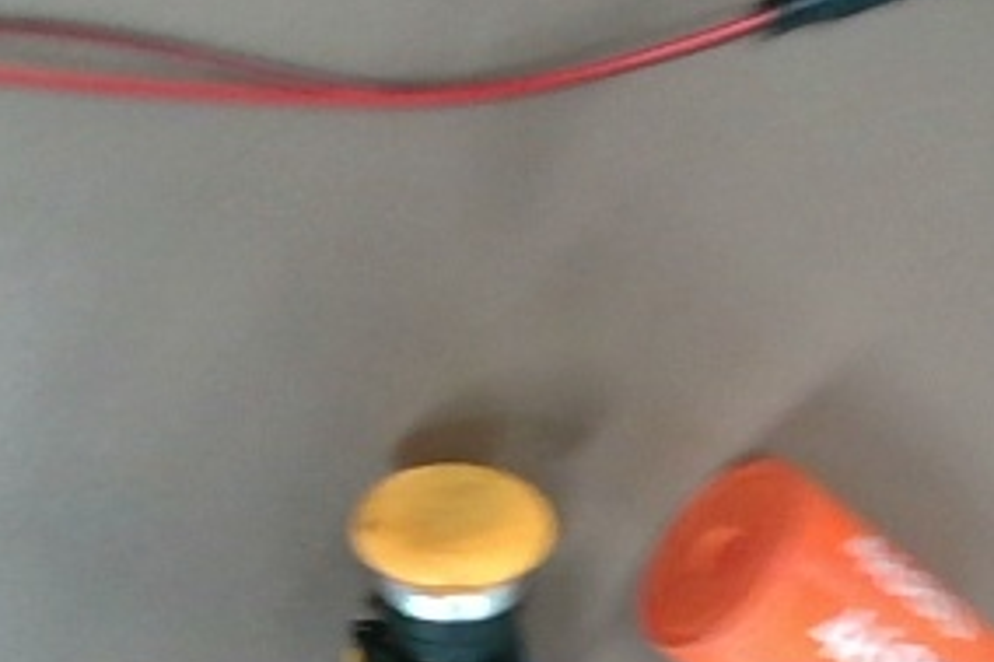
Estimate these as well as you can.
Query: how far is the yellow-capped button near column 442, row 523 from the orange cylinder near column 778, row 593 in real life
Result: Estimated: 7cm.
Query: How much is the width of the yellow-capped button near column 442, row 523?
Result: About 4cm.
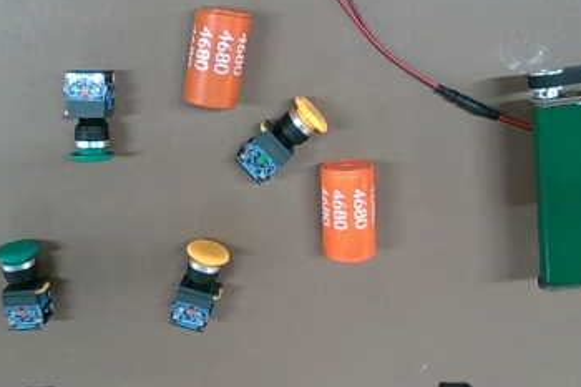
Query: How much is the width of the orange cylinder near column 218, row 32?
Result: About 4cm.
